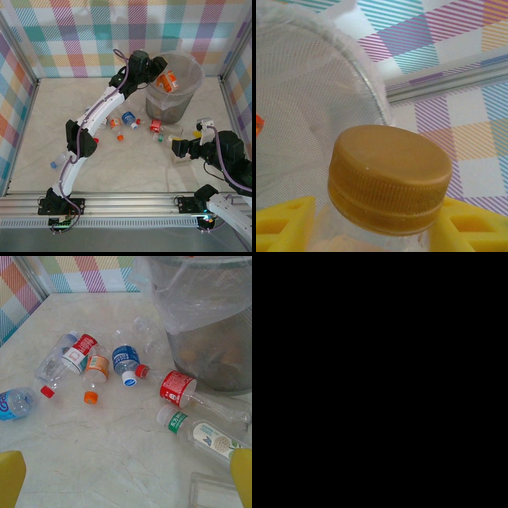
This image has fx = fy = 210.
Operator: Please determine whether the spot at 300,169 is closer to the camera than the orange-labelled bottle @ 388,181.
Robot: No
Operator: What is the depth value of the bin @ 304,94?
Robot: I'd say 22.7 cm.
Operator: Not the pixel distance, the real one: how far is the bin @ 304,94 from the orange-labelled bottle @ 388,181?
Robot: Estimated: 20.1 cm.
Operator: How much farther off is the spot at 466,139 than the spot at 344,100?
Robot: Roughly 30.1 cm farther from the camera.
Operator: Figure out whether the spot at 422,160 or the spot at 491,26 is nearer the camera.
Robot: The spot at 422,160 sits closer.
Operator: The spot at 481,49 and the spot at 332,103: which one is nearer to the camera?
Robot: That would be the spot at 332,103.
